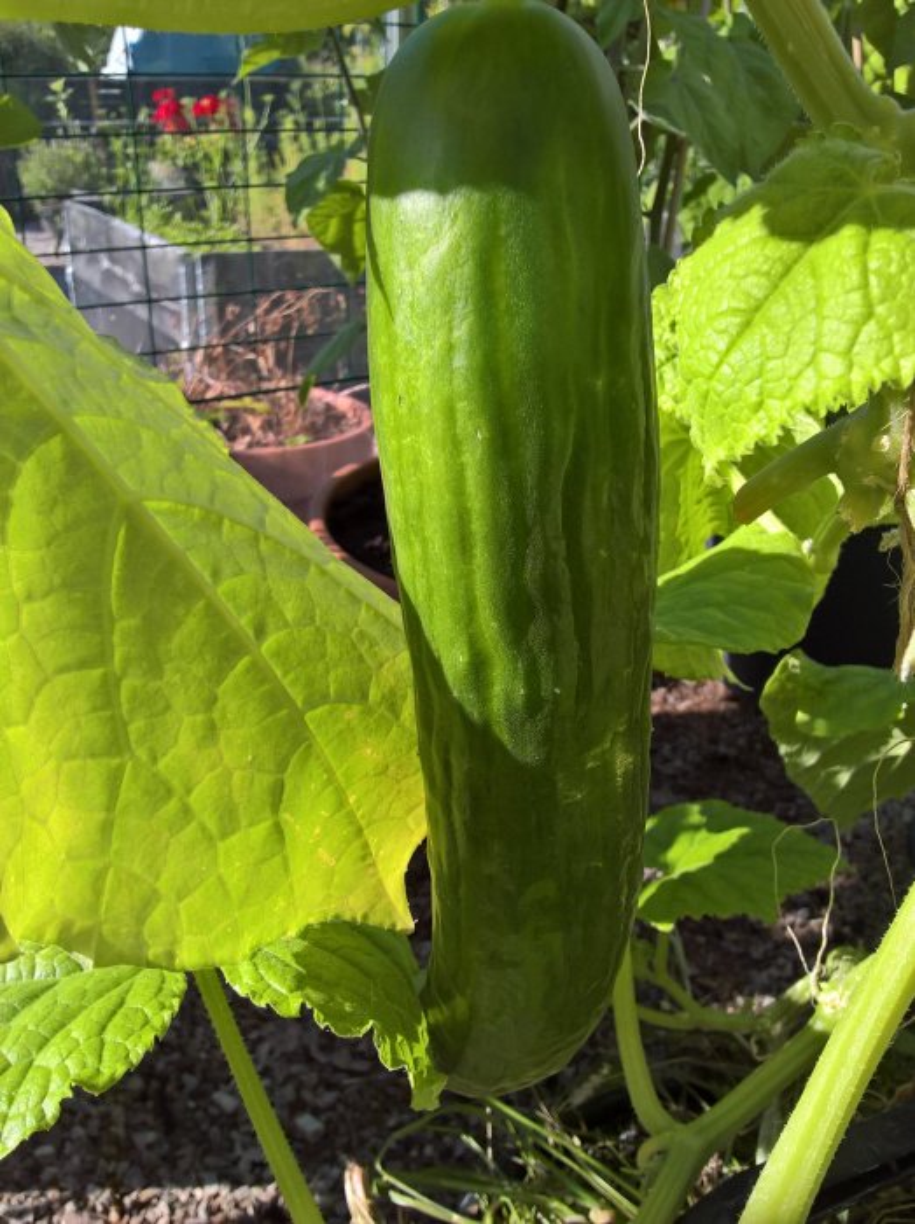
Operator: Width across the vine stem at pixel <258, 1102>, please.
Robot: about 8mm
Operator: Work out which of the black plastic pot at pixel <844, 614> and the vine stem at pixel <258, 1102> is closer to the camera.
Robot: the vine stem
